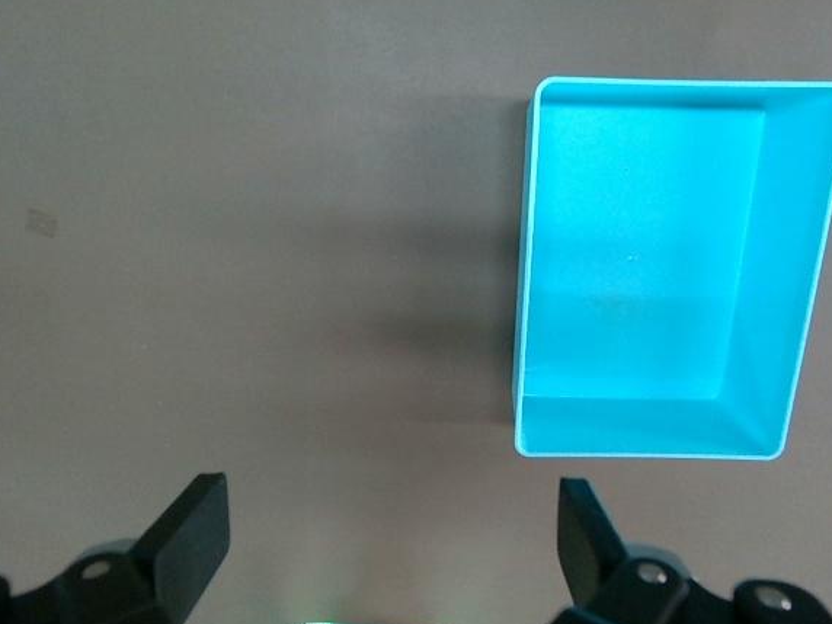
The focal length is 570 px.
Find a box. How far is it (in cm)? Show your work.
Location: (783, 255)
Endpoints: (674, 457), (689, 82)
Span in pixels = sqrt((689 - 674)**2 + (457 - 82)**2) = 375 px
Actual span ~ 32.2 cm
Distance from the camera = focal length * actual span / span in pixels = 570 * 32.2 / 375 = 48.9 cm
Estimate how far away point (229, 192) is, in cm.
54.9
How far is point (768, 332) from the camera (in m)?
0.508
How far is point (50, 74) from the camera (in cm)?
52.4
